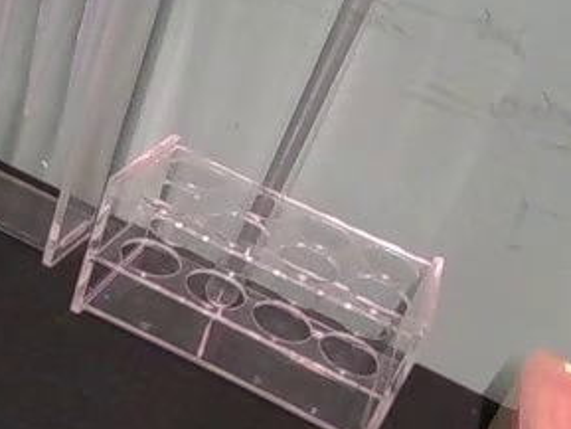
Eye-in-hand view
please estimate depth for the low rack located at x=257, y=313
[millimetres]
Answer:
I'd say 409 millimetres.
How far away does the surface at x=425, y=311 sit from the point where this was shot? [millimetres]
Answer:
Somewhere near 363 millimetres.
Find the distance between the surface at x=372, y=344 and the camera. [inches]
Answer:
Depth: 17 inches.
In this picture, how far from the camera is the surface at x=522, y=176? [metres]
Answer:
Maybe 0.39 metres.
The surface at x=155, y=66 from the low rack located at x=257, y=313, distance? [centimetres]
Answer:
Best guess: 14 centimetres.
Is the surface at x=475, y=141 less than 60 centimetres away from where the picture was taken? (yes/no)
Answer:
Yes
